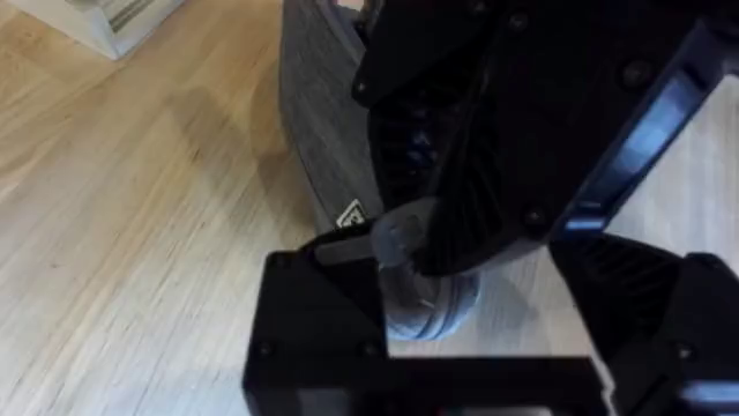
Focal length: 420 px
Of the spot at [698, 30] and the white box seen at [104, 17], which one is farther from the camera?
the white box seen at [104, 17]

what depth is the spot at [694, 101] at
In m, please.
approx. 0.121 metres

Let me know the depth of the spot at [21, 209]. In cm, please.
approx. 25.2 centimetres

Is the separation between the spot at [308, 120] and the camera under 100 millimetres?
nope

